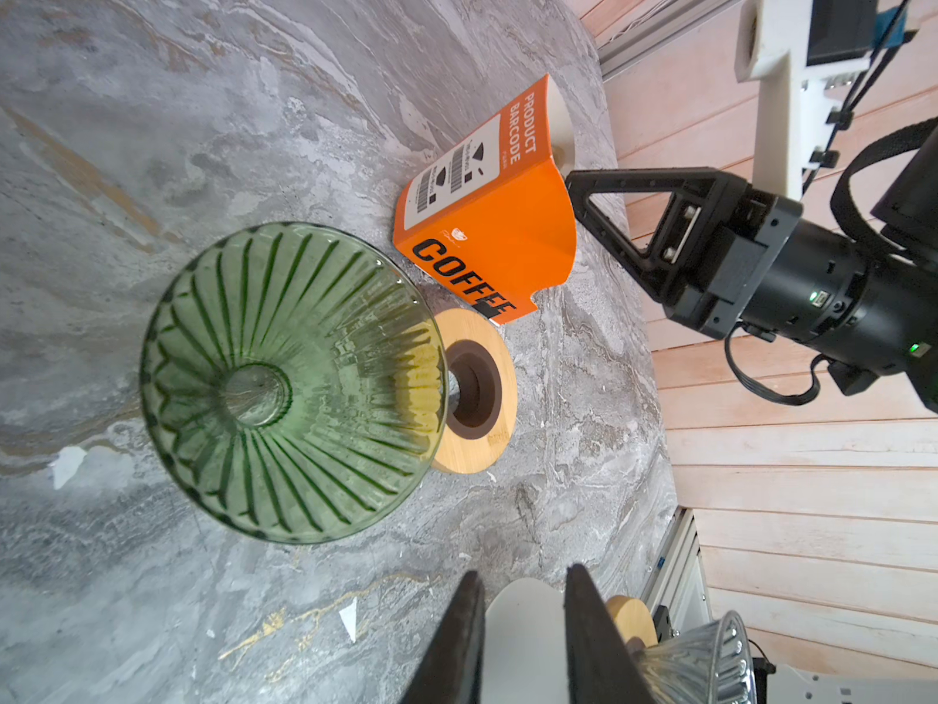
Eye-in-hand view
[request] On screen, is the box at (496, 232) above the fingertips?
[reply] yes
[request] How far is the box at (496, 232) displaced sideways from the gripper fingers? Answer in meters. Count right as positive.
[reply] -0.013
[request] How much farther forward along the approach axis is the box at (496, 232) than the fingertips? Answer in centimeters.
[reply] 17.6
